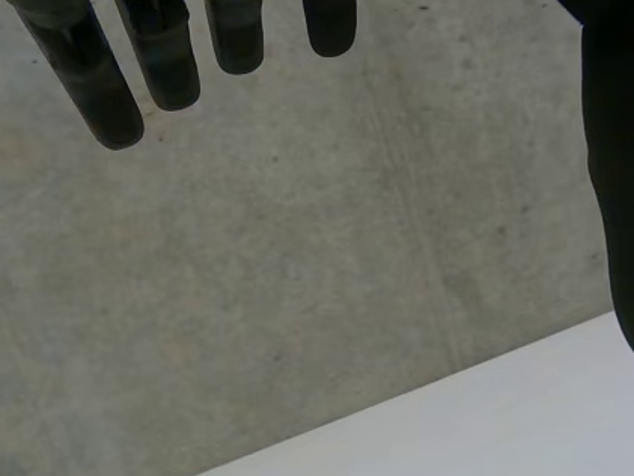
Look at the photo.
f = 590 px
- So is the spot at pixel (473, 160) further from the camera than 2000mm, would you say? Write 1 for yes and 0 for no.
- 0
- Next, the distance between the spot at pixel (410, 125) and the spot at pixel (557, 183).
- Approx. 203mm.
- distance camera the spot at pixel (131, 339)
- Approx. 668mm.
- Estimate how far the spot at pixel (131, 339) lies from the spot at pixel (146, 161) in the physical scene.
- Approx. 198mm.
